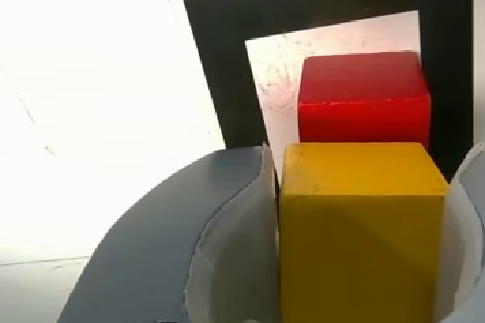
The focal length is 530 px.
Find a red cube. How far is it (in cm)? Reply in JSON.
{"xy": [371, 97], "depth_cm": 16.0}
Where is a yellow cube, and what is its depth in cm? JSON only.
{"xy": [361, 203], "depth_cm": 11.4}
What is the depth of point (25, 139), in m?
0.226
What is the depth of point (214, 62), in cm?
19.7
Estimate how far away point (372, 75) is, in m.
0.174
